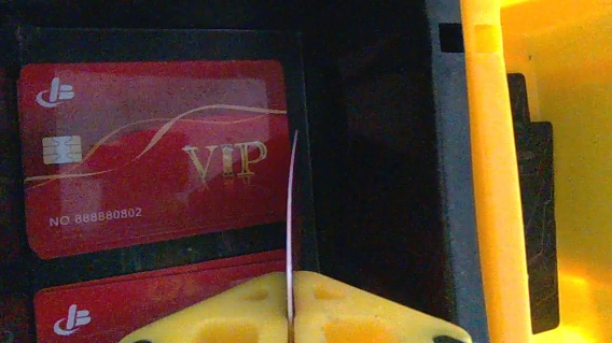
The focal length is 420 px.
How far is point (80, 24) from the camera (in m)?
0.13
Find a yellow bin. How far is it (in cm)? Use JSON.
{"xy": [482, 145], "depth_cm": 9.8}
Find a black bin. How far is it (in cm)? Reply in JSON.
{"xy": [439, 145], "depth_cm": 9.6}
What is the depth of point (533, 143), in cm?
19.5
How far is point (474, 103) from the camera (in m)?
0.10
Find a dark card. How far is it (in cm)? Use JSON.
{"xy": [530, 199], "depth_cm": 19.4}
